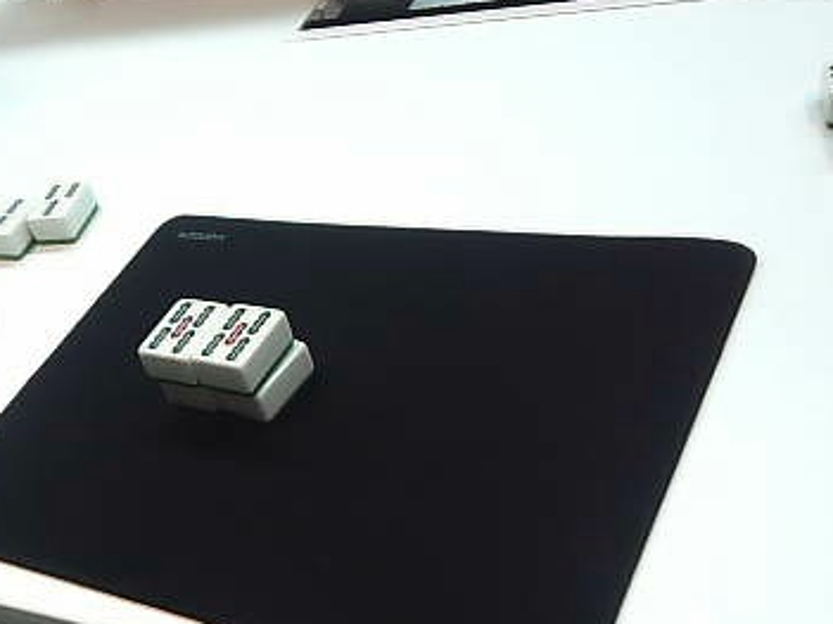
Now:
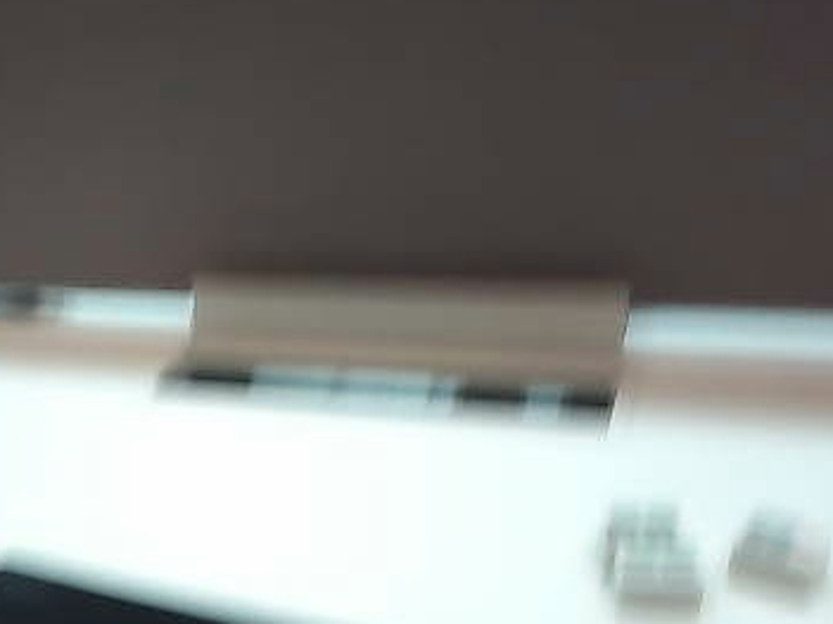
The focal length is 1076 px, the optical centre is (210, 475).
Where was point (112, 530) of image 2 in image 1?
[281, 171]
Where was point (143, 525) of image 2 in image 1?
[313, 161]
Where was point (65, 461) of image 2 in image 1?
[222, 115]
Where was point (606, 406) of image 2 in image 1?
out of view
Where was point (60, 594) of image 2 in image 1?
[239, 235]
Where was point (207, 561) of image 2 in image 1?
[385, 183]
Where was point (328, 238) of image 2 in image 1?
out of view
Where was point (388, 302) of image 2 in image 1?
out of view
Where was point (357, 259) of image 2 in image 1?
out of view
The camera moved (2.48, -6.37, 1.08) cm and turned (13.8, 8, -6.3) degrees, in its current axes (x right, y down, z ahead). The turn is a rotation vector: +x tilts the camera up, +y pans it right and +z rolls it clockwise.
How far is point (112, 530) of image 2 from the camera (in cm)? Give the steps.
Same point in image 1: (281, 171)
Lens distortion: small
Without the rotation = (281, 171) rotated by (-13.8, -8, 6.3) degrees = (148, 439)
Parallax in y = 439 - 530 = -91 px
Pixels from centre = 439 - 475 = -36 px
Depth = (focal length * move down - pixels from centre * move ahead) / parallax = (1076 * (-6.37) - (-36) * 1.08) / (-91) = (-6854.12 - (-38.88)) / (-91) = -6815.24 / (-91) = 74.9 cm
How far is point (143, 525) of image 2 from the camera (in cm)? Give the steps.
Same point in image 1: (313, 161)
Lens distortion: small
Without the rotation = (313, 161) rotated by (-13.8, -8, 6.3) degrees = (179, 434)
Parallax in y = 434 - 525 = -91 px
Pixels from centre = 434 - 475 = -41 px
Depth = (focal length * move down - pixels from centre * move ahead) / parallax = (1076 * (-6.37) - (-41) * 1.08) / (-91) = (-6854.12 - (-44.28)) / (-91) = -6809.84 / (-91) = 74.8 cm
